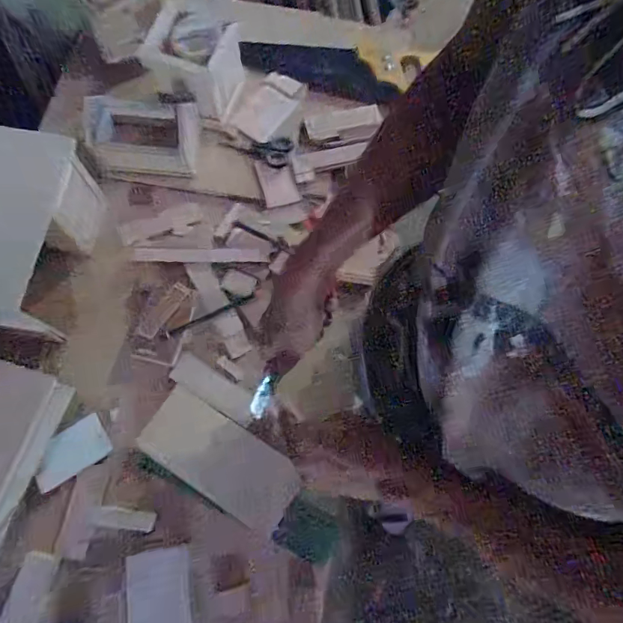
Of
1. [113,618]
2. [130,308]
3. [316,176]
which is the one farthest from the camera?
[316,176]

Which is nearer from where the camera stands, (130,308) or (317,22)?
(130,308)

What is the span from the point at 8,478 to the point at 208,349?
0.848ft

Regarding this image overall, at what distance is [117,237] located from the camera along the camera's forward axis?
614 mm

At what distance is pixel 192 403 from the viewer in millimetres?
565

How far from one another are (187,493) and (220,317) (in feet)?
0.715

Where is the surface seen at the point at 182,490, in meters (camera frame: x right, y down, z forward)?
(-0.154, 0.214, 0.533)

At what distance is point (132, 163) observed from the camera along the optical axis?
24.80 inches

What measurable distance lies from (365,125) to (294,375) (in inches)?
15.94

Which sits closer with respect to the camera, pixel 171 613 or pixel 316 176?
pixel 171 613

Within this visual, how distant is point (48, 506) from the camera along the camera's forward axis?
50.4 cm

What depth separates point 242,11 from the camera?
25.11 inches

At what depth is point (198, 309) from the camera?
0.585 m

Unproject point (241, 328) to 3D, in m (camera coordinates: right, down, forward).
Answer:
(-0.092, 0.022, 0.583)

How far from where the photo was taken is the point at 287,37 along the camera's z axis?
2.261ft

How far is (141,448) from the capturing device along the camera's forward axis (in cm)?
54.6

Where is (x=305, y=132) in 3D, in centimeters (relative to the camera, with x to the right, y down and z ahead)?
(-0.9, -27.2, 68.0)

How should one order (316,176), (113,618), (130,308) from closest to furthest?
(113,618) < (130,308) < (316,176)

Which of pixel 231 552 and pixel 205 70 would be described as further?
pixel 205 70

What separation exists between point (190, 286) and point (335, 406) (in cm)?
26.7

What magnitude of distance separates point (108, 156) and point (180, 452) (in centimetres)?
40.4

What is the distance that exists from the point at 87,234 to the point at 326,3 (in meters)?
0.486

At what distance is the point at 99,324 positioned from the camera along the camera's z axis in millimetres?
571
